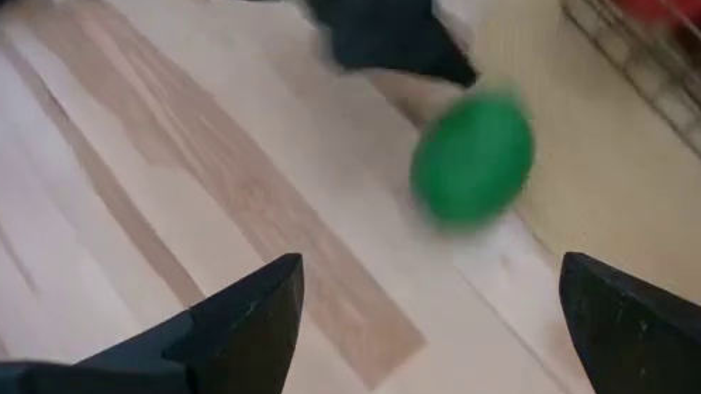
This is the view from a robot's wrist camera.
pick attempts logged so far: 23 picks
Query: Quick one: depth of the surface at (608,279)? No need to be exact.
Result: 85 millimetres
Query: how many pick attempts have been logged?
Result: 23 picks have been logged so far.
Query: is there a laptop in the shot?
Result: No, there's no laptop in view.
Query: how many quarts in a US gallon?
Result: 4 quarts
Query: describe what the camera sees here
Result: A blurry green rounded object sits over a light wood-grain surface between dark gripper fingers, with a dark shape above it and part of a wire basket holding something red at the top right.
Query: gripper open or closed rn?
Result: It's open
